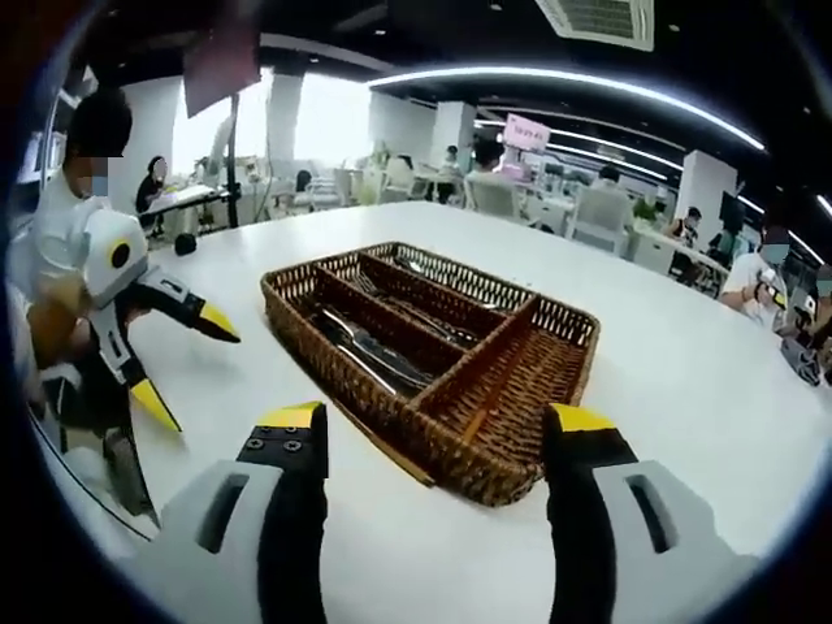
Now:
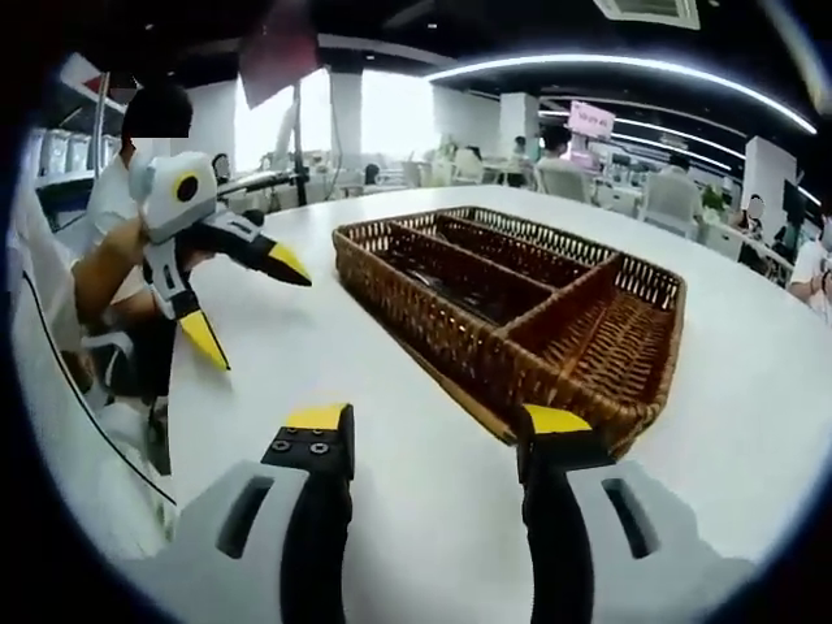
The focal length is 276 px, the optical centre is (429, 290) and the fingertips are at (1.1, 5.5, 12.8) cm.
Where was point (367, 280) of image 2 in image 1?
[295, 335]
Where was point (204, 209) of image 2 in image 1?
[138, 270]
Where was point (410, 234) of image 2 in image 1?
[334, 281]
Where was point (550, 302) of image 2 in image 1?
[460, 365]
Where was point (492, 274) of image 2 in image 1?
[410, 330]
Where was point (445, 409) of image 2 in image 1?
[373, 459]
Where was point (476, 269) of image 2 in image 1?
[396, 324]
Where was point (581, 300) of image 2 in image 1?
[494, 351]
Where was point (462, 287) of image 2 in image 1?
[383, 339]
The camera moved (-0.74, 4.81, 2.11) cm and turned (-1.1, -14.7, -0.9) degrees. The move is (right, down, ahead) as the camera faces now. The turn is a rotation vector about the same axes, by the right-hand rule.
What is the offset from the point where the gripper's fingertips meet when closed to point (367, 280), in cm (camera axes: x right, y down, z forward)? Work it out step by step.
In image 1: (295, 335)
Lens distortion: too large to triangulate
Depth by eye ≈ 25.3 cm
Right of the camera = (x - centre x) * depth / focal length = (367 - 429) * 25.3 / 276 = -5.7 cm
Down from the camera = (y - centre y) * depth / focal length = (280 - 290) * 25.3 / 276 = -0.9 cm
From the fingertips = (right, down, depth) - fingertips = (-5.7, -0.9, 25.3) - (1.1, 5.5, 12.8) = (-6.8, -6.4, 12.5) cm
Between the fingers? no
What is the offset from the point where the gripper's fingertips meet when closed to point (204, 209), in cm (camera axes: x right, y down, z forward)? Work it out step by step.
In image 1: (138, 270)
Lens distortion: too large to triangulate
Depth by eye ≈ 18.3 cm
Right of the camera ≈ -20.7 cm
Down from the camera ≈ -7.4 cm
From the fingertips = (right, down, depth) - fingertips = (-20.7, -7.4, 18.3) - (1.1, 5.5, 12.8) = (-21.8, -12.9, 5.5) cm
Between the fingers? no
